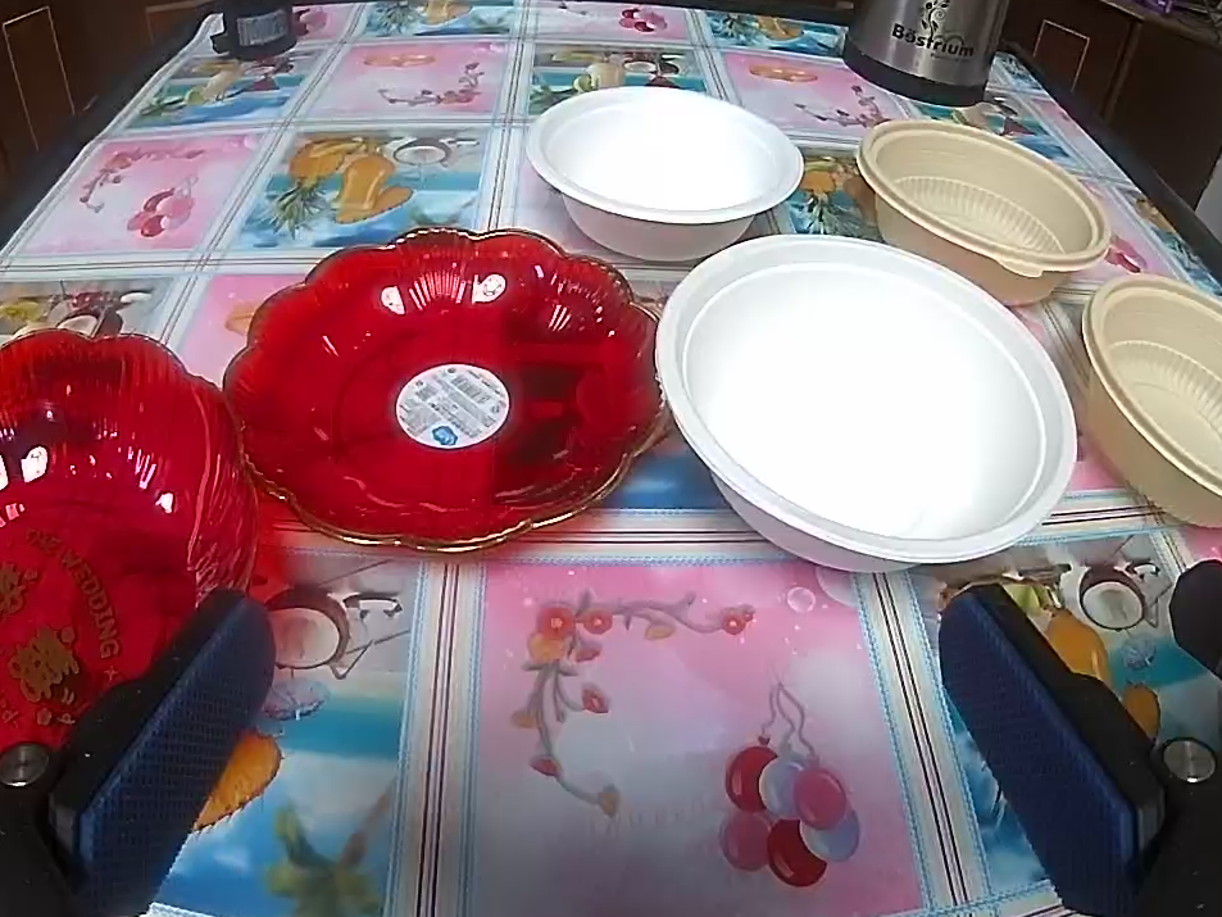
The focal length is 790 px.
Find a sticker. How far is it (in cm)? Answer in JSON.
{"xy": [445, 387], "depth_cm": 30.8}
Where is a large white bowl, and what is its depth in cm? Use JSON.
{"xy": [868, 407], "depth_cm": 31.5}
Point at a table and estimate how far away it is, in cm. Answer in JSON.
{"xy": [644, 868], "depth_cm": 18.1}
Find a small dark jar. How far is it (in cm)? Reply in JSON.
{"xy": [257, 18], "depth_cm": 53.5}
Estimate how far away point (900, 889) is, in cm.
17.3
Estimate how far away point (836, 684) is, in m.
0.226
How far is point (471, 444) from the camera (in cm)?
29.0
